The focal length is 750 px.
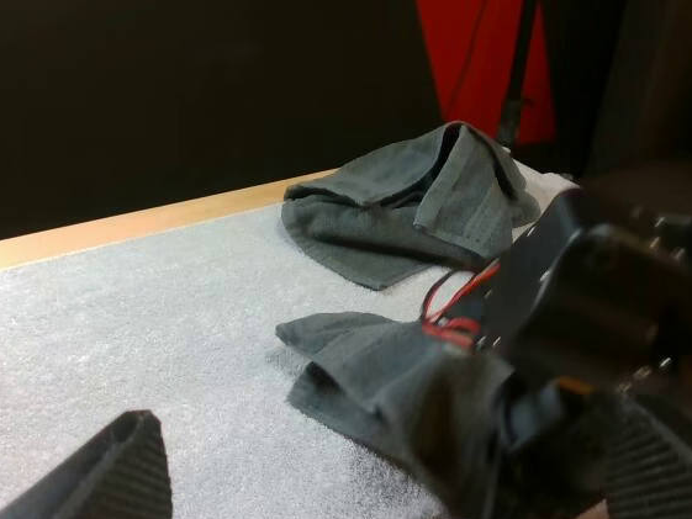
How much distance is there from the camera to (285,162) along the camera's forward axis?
1009 mm

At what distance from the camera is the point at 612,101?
1.225 m

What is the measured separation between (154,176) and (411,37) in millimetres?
402

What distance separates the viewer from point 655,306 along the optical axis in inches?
10.09

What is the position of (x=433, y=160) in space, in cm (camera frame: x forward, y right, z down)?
(70.6, 8.2, -9.3)

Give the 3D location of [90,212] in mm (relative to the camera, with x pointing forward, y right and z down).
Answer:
(880, -295, -54)

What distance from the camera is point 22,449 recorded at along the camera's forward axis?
0.498 meters

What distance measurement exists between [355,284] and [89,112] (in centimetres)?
38.0

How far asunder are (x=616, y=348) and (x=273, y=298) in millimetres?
420

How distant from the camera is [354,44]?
38.64 inches

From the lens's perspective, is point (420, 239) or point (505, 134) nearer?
point (420, 239)

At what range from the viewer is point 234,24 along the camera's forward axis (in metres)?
0.881

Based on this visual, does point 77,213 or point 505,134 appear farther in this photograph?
point 505,134

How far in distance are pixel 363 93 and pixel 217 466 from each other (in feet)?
2.148

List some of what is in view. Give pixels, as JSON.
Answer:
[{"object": "towel", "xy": [368, 367]}]

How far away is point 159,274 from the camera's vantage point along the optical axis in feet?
2.238

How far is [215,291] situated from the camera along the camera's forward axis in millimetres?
663
